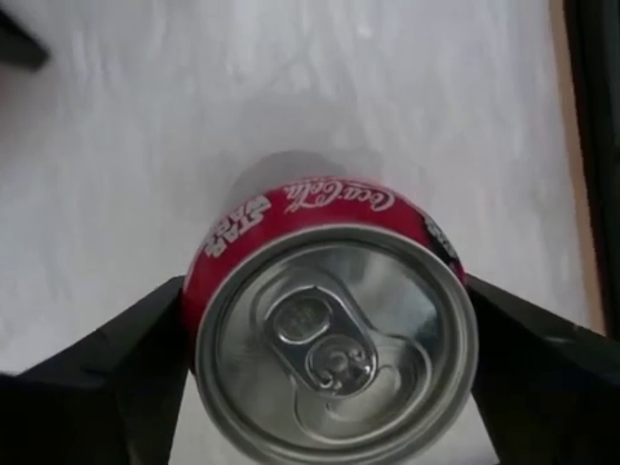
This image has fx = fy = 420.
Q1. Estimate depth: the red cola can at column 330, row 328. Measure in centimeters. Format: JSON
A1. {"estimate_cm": 8.1}

